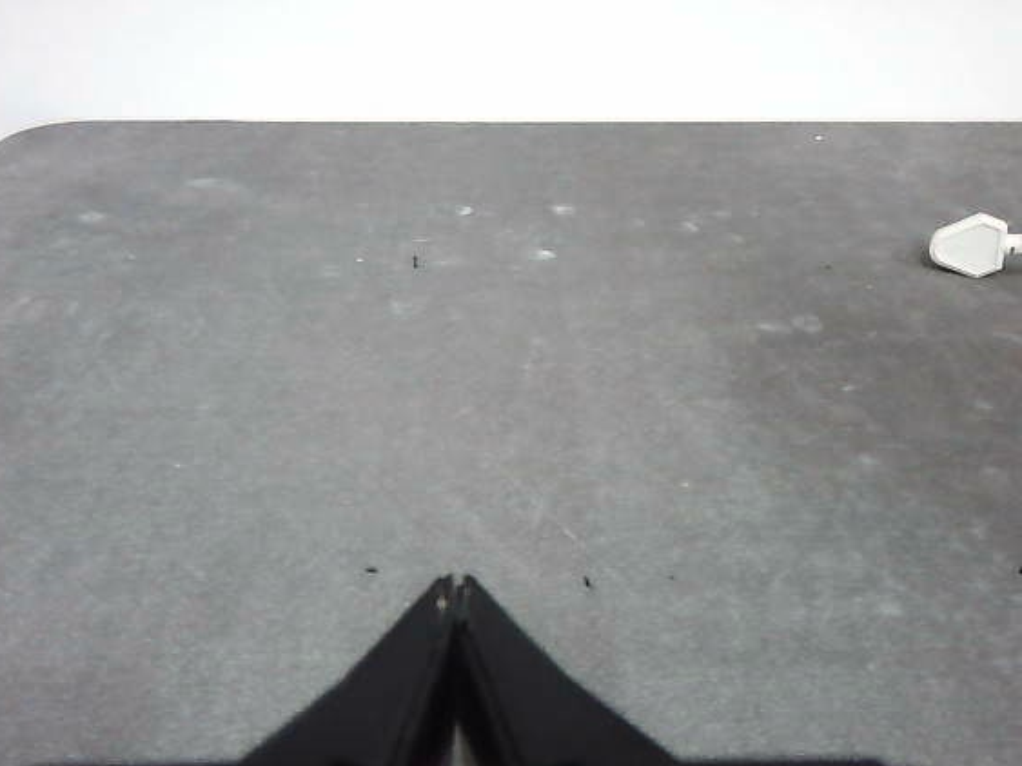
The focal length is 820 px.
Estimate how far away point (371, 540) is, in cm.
28.7
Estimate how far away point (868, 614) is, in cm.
26.0
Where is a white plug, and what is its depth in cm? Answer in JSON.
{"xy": [972, 245], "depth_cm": 44.8}
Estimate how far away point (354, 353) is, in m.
0.388
